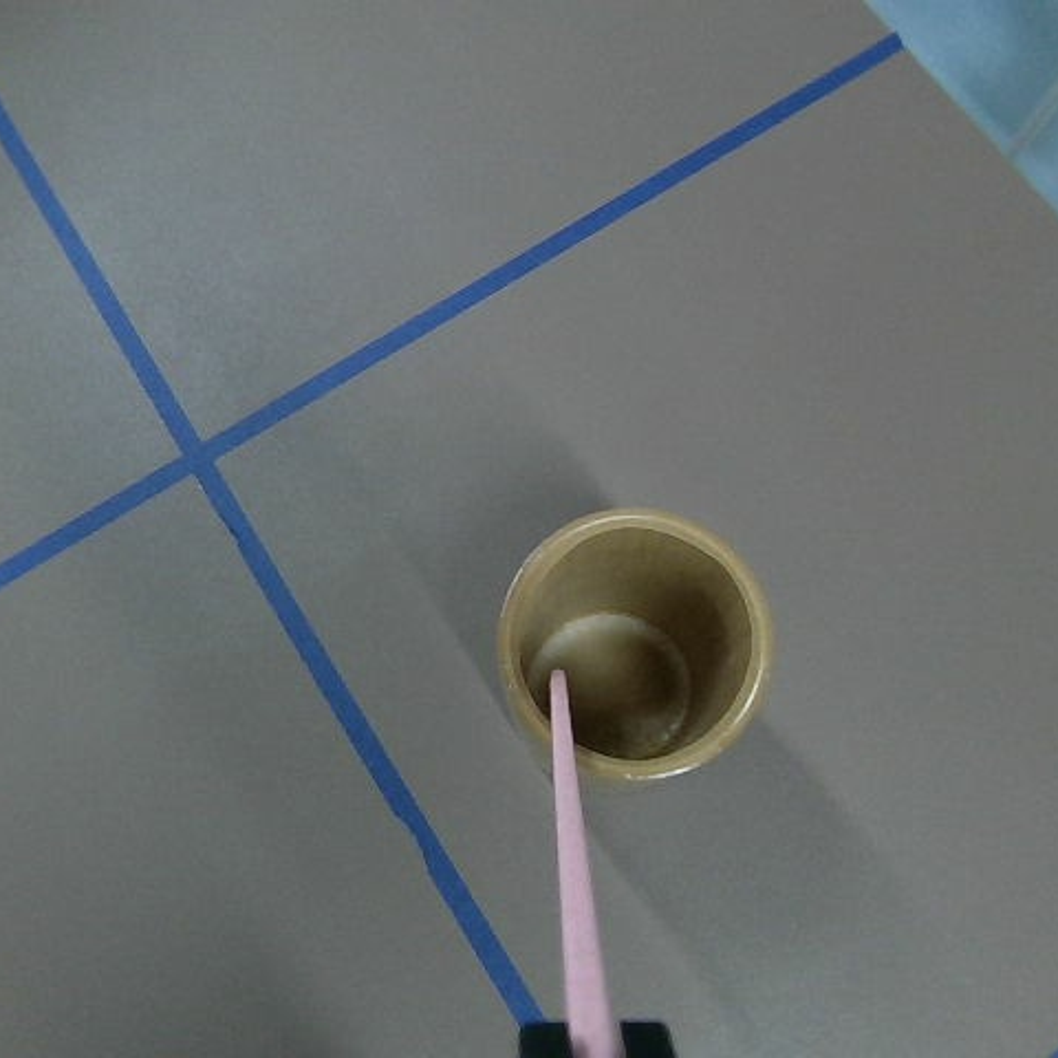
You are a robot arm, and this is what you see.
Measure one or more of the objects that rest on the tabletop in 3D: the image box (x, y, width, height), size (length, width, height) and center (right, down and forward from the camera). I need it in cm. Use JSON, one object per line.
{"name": "beige cup", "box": [498, 509, 276, 271], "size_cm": [8.1, 7.8, 13.4], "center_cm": [3.2, 4.7, 36.4]}

